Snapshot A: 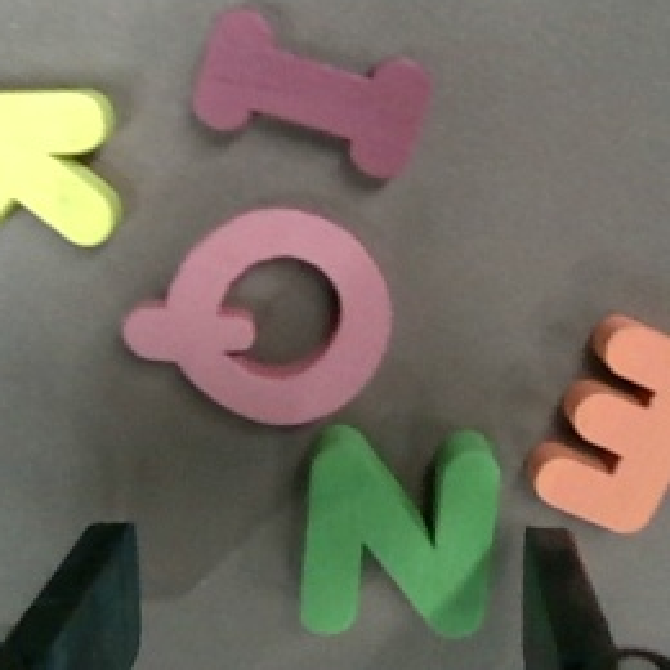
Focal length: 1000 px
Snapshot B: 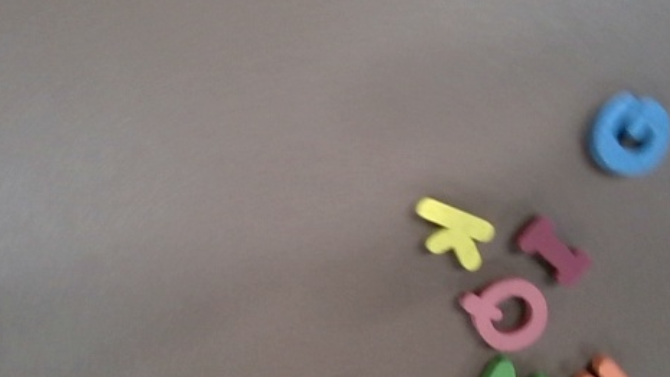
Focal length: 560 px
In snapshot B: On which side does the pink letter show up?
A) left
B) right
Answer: B) right
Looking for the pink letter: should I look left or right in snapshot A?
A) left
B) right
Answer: A) left
